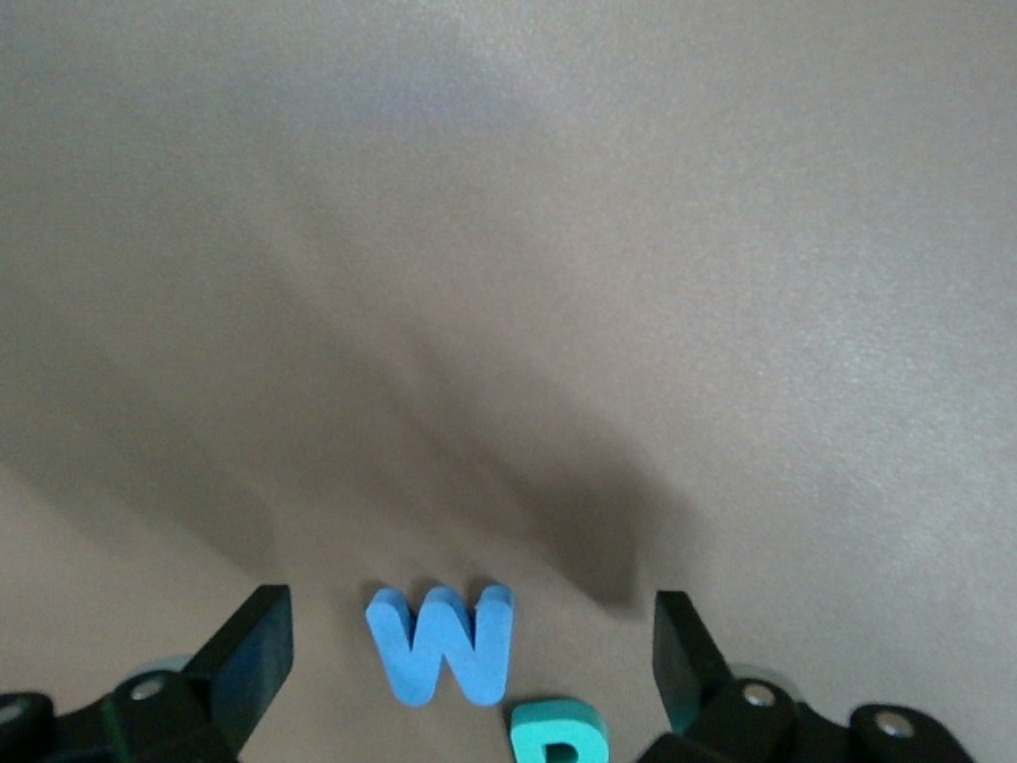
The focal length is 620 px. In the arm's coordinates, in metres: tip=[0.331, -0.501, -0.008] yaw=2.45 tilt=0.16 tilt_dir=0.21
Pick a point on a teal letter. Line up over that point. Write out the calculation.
Teal letter: pixel (560, 736)
Where the gripper would land: (474, 621)
Error right in the picture ≈ 0.023 m
Error up in the picture ≈ -0.028 m
Picture right, in the arm's axes = (cos(yaw), sin(yaw)) = (cos(2.45), sin(2.45)) = (-0.770, 0.638)
Picture up, in the arm's axes = (-sin(yaw), cos(yaw)) = (-0.638, -0.770)
Move = error right × picture right + error up × picture up = 0.023 × (-0.770, 0.638) + (-0.028) × (-0.638, -0.770) = (0.000, 0.036) m
Goal = tip + move = (0.331, -0.501) + (0.000, 0.036) = (0.331, -0.465) m
Length of the move = √(0.000² + 0.036²) = 0.036 m
Lined up before moving (within 0.02 m)? 0.036 ≥ 0.02, so no
